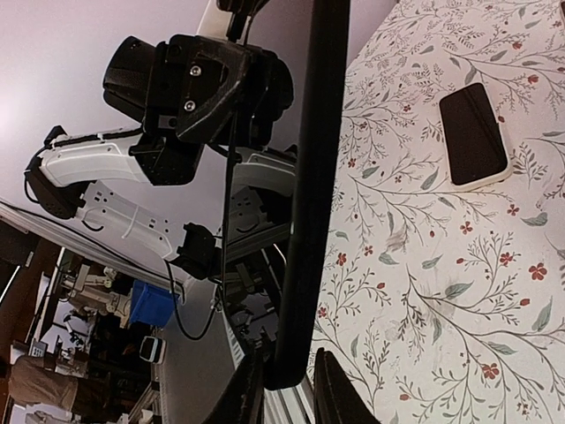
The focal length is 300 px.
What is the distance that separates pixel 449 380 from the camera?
8.58 inches

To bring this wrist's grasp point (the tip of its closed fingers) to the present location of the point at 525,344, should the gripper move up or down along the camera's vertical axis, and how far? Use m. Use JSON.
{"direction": "down", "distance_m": 0.060}

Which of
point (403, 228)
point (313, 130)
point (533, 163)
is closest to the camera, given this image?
point (313, 130)

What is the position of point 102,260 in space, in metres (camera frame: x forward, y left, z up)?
(0.714, 0.495, -0.136)

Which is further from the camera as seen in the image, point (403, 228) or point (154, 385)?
point (154, 385)

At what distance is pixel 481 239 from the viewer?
25.5 centimetres

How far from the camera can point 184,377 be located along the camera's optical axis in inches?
23.97

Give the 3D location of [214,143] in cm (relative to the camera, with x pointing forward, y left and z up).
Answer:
(17.9, 4.2, 4.1)

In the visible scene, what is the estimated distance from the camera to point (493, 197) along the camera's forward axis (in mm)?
260

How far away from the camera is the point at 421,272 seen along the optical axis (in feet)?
0.98

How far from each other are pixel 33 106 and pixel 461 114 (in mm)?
829

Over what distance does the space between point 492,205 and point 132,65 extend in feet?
1.19

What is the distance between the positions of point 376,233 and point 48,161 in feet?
1.48

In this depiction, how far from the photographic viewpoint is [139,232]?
46.3cm

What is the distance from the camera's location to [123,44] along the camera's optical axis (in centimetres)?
20.6

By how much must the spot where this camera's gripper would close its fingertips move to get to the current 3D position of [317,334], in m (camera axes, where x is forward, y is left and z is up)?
(0.283, -0.043, -0.112)

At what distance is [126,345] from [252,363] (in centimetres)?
401.6

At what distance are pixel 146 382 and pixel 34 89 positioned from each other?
3242 mm

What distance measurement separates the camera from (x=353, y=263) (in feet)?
1.26

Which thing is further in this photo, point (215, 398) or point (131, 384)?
point (131, 384)

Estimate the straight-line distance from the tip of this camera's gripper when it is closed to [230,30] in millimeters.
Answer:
197

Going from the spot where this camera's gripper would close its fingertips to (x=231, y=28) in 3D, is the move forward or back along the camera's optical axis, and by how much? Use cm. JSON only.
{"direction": "forward", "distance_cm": 8.4}

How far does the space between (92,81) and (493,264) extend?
769 mm

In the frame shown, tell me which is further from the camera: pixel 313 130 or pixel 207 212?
pixel 207 212

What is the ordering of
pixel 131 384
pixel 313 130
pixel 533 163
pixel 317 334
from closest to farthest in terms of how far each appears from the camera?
pixel 313 130 → pixel 533 163 → pixel 317 334 → pixel 131 384

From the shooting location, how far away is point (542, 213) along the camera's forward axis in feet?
0.69

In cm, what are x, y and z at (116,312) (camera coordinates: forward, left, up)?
(120.2, 78.4, -47.5)
